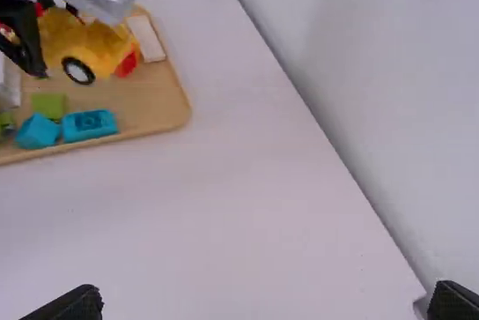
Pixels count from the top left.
If the robot's rightward approach in the camera view was meant to end in line with the black wheel, which error did it make, overshot or stopped short? Answer: Overshot.
For 'the gripper does not have the black wheel on its ___ side' to be accurate in the camera view, which word goes in the blank, left or right? Answer: Right.
In a top-bottom mirrored copy of this photo, which side shows the green box seen at (x=47, y=103), left or right? Answer: Left.
Which side of centre, right or left, is the only one the green box seen at (x=47, y=103) is absent from? Answer: Right.
Would you agree or disagree with calling it a mistake to say the block seen at (x=39, y=132) is left of the gripper from the camera's view? Answer: Disagree.
If the robot was trying to centre the wooden tray seen at (x=148, y=101), did its aim overshoot to the right? Answer: Yes.
